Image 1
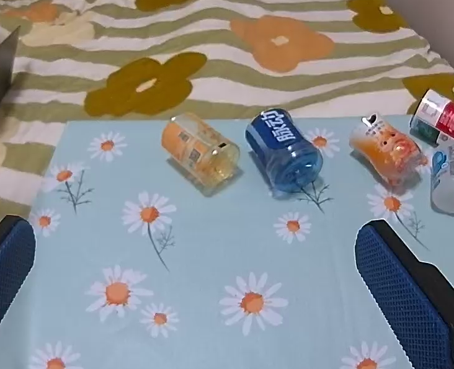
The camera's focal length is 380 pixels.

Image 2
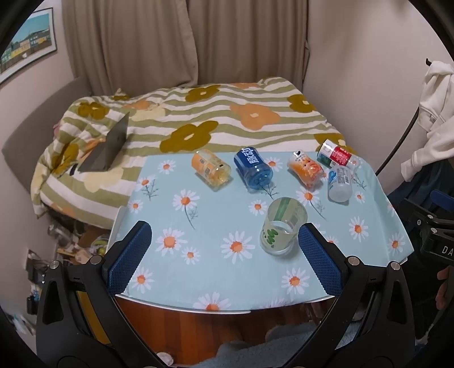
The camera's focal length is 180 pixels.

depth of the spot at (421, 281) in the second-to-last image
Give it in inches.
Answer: 3.3 in
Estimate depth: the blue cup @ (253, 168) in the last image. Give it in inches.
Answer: 14.6 in
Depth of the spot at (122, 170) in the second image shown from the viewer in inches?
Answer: 28.4 in
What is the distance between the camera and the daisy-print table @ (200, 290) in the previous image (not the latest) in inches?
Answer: 14.7 in
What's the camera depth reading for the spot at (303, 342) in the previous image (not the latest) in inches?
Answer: 13.2 in
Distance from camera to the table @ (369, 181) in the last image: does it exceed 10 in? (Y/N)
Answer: Y
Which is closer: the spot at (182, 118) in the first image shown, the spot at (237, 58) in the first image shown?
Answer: The spot at (182, 118) in the first image shown
